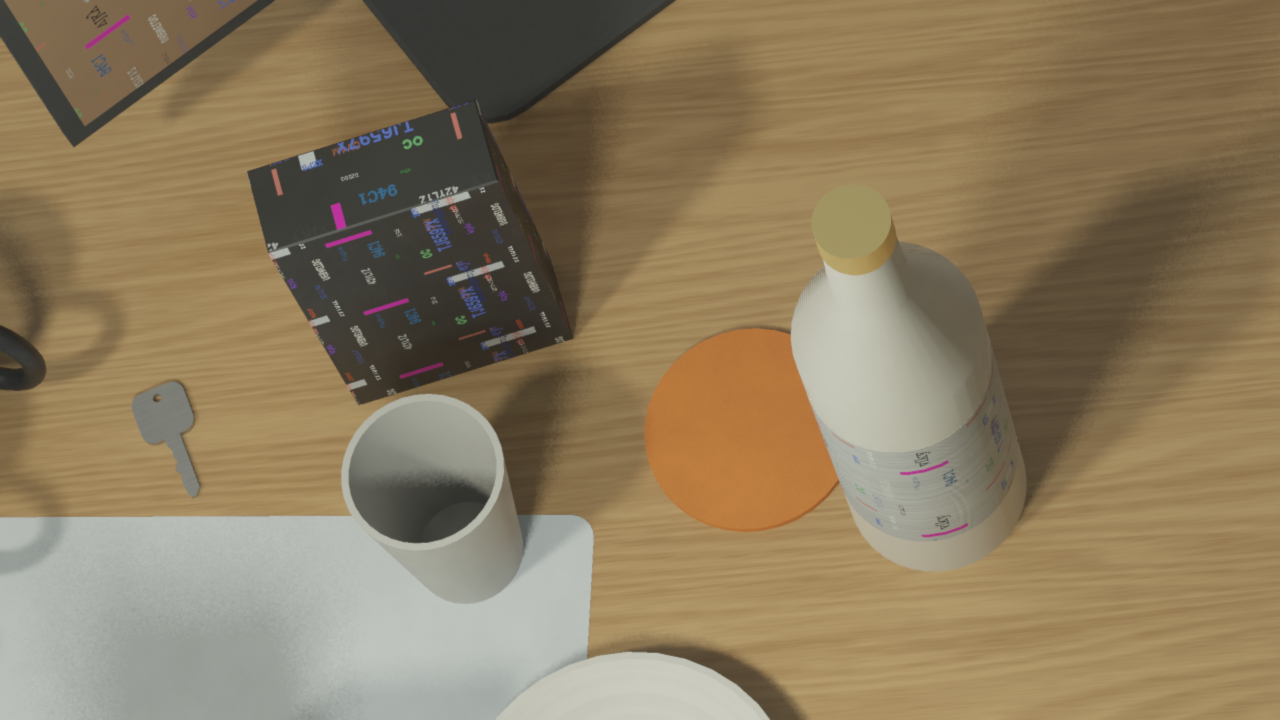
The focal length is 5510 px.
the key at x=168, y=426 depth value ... 2.40 m
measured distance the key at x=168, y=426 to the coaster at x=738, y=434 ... 0.25 m
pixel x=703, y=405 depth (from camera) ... 2.36 m
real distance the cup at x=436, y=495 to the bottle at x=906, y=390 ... 0.29 m
